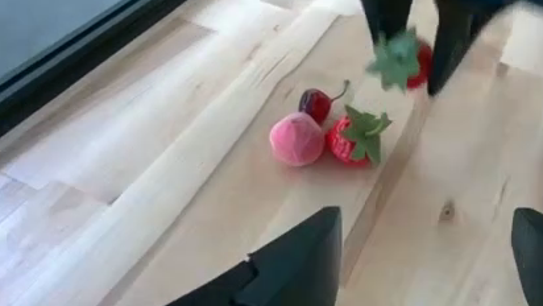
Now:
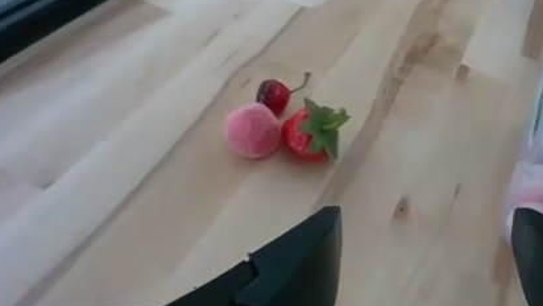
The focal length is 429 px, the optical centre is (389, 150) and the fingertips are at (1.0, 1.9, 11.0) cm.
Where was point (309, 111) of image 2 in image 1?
[350, 118]
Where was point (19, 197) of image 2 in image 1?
[86, 213]
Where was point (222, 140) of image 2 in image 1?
[268, 150]
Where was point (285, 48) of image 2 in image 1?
[324, 57]
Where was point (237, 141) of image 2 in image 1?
[283, 150]
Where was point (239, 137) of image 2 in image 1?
[284, 146]
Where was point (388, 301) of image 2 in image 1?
[438, 305]
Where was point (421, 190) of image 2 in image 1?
[466, 192]
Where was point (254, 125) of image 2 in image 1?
[298, 134]
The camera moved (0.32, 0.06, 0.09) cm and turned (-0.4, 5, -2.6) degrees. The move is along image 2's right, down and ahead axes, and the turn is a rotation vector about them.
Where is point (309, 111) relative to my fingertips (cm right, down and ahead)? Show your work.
Match in image 1: (350, 118)
Lens distortion: small
Without the rotation = (350, 118) rotated by (0.4, -5, 2.6) degrees = (313, 112)
Parallax in x = 313 - 309 = 4 px, too small to triangulate
Depth ≈ 25.7 cm
Right of the camera = (x - centre x) · depth / focal length = (309 - 389) · 25.7 / 429 = -4.8 cm
Down from the camera = (y - centre y) · depth / focal length = (111 - 150) · 25.7 / 429 = -2.3 cm
From the fingertips = (right, down, depth) - fingertips = (-4.8, -2.3, 25.7) - (1.0, 1.9, 11.0) = (-5.8, -4.2, 14.7) cm
Between the fingers? no
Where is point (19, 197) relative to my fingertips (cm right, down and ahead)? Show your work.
Match in image 1: (86, 213)
Lens distortion: small
Without the rotation = (86, 213) rotated by (0.4, -5, 2.6) degrees = (24, 199)
Parallax in x = 24 - 19 = 5 px, too small to triangulate
Depth ≈ 22.2 cm
Right of the camera ≈ -19.5 cm
Down from the camera ≈ 2.4 cm
From the fingertips = (right, down, depth) - fingertips = (-19.5, 2.4, 22.2) - (1.0, 1.9, 11.0) = (-20.5, 0.5, 11.2) cm
Between the fingers? no
